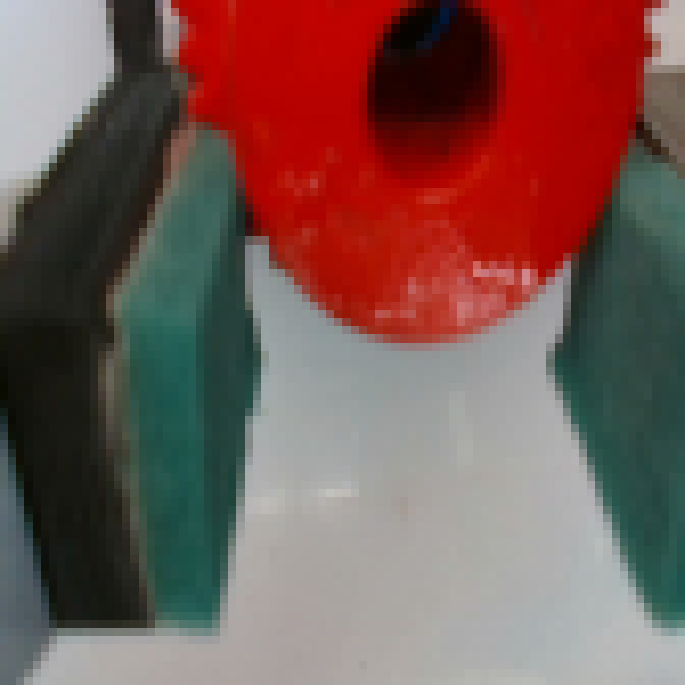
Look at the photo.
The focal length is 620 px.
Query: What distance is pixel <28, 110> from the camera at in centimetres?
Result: 26.0 cm.
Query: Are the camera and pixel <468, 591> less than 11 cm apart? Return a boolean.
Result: False
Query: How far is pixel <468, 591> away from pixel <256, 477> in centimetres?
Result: 11.4 cm.
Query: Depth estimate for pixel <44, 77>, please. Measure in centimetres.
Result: 25.4 cm.
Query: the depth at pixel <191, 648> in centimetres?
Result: 28.9 cm.
